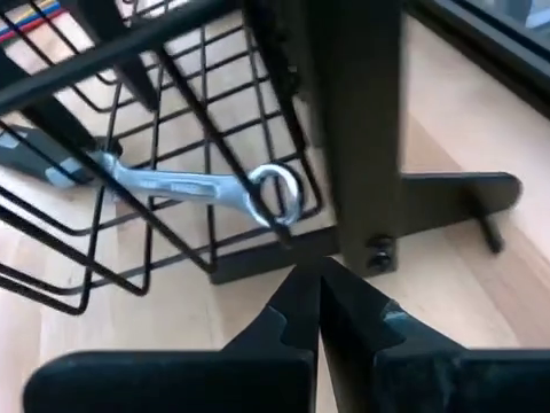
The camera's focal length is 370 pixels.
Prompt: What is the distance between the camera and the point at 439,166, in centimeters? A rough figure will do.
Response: 18

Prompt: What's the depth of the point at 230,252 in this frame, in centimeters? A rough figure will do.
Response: 18

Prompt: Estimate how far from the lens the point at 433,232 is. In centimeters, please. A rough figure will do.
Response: 16

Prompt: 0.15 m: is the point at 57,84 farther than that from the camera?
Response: no

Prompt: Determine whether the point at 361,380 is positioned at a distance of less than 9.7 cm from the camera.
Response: yes

